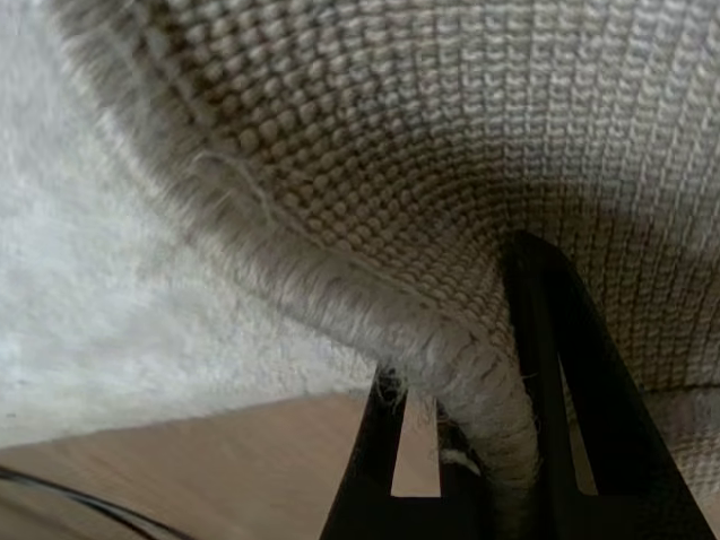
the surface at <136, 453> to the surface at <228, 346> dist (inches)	9.5
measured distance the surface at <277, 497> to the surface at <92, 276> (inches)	9.6
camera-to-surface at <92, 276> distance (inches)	15.7
